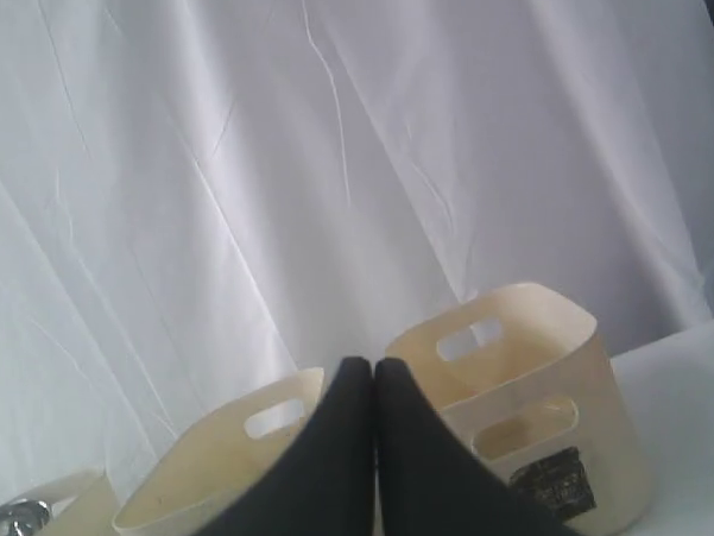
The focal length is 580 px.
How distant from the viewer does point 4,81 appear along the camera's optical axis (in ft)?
2.573

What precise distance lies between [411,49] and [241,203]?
0.295 m

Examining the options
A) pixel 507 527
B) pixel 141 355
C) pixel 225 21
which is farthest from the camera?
pixel 141 355

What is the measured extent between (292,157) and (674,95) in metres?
0.466

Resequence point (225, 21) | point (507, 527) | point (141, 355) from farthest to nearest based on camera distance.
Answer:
point (141, 355), point (225, 21), point (507, 527)

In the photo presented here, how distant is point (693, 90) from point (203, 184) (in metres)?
0.614

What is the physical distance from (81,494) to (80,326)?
29.2cm

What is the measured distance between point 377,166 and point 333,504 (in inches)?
27.63

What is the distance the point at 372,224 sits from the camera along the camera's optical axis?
76.7cm

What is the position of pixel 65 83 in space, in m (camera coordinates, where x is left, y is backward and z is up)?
(0.383, -0.774, 0.243)

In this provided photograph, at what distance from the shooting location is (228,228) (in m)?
0.789

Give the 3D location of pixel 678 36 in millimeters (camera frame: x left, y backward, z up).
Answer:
(-373, -669, 269)

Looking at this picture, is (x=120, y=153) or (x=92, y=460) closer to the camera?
(x=120, y=153)

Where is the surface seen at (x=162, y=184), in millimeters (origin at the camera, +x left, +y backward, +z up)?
(261, -788, 112)

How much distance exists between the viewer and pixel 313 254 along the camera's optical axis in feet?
2.570

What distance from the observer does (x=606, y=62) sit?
0.686 metres

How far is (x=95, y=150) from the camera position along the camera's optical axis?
0.789 metres

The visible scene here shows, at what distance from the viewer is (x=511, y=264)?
29.79 inches

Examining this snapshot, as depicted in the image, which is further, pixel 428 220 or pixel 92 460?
pixel 92 460

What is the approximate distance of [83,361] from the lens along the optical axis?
86.2 centimetres

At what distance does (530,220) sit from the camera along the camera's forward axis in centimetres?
74.3

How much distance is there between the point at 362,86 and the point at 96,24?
352mm

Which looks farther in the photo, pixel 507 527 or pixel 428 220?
pixel 428 220
